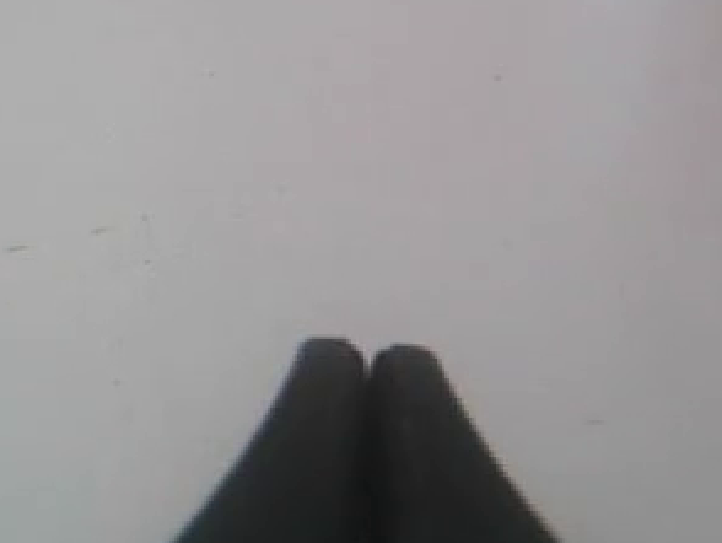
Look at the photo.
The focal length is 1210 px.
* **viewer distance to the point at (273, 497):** 8.6 cm
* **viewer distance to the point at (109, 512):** 28.7 cm
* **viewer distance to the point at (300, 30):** 42.9 cm
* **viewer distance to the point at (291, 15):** 43.7 cm
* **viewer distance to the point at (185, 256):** 34.5 cm
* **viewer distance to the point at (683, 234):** 35.9 cm
